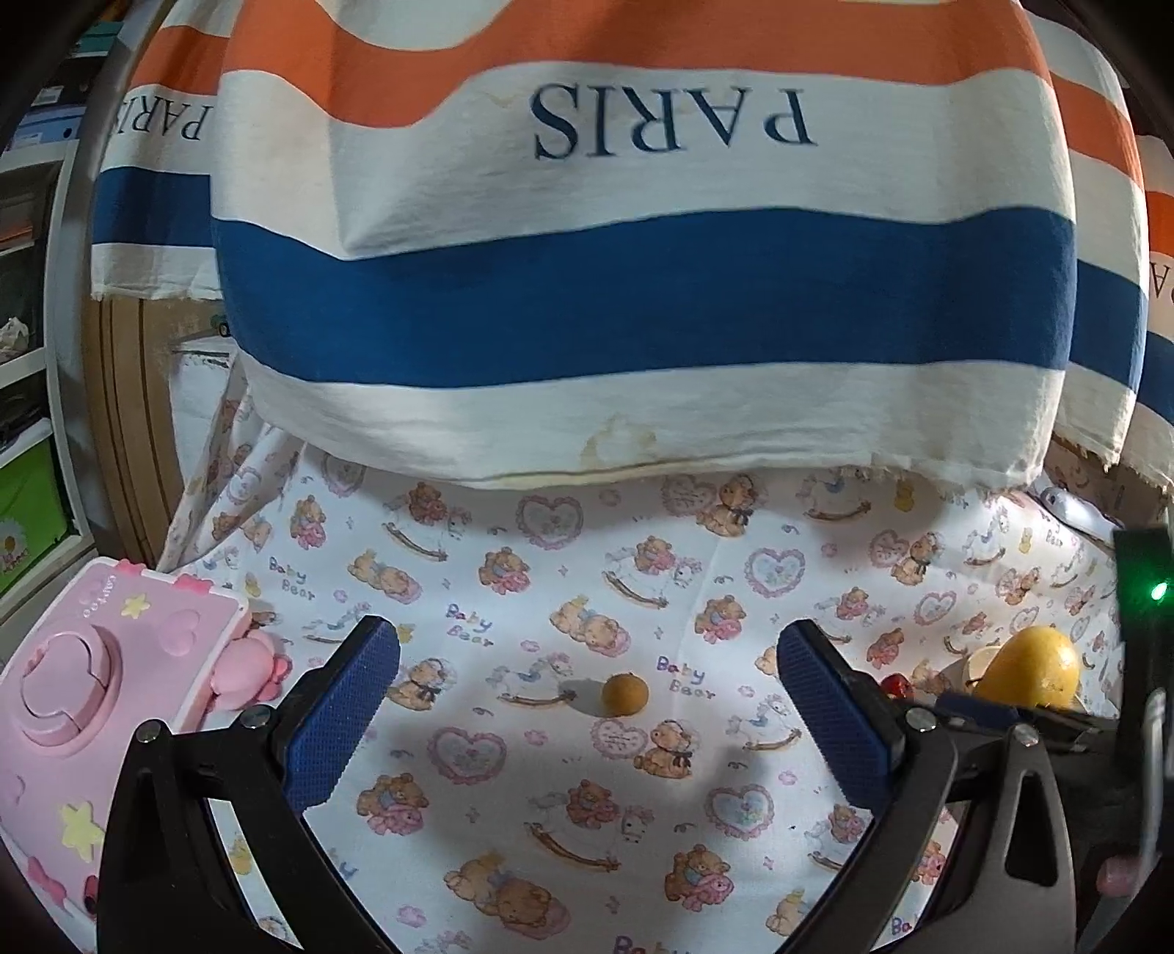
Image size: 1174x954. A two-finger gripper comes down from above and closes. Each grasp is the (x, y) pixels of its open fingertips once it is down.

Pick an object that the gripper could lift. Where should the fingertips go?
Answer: [[558, 681], [685, 721]]

